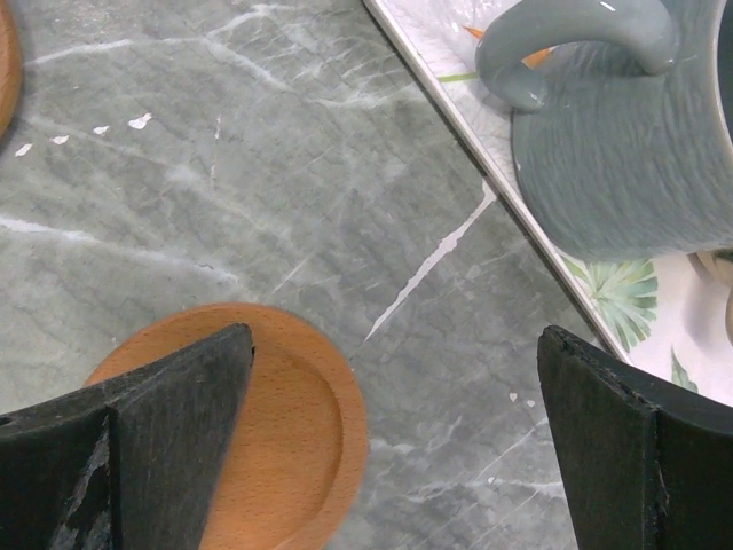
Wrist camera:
Compared with the fingertips, the smooth orange-brown coaster at column 300, row 441 sits off to the side by 2.9 cm left.
Measured along the approach axis, the fingertips are short of the grey-green cup at column 684, row 132 by 4.7 cm.
To reach the grey-green cup at column 684, row 132, the hand has to go right.
The estimated depth of the smooth orange-brown coaster at column 300, row 441 from the camera is 15.7 cm.
